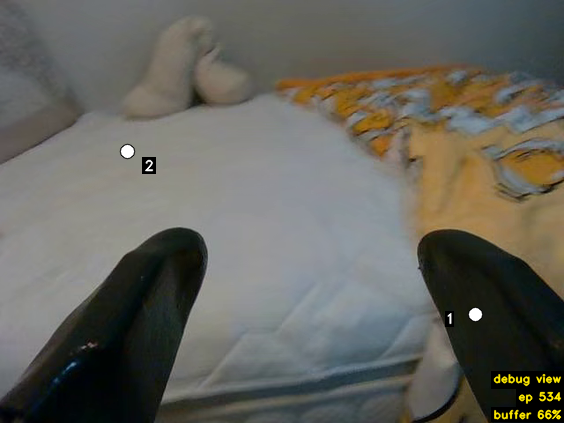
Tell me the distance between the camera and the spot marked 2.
940 mm
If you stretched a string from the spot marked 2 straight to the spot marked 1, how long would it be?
994 mm
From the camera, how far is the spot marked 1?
78 mm
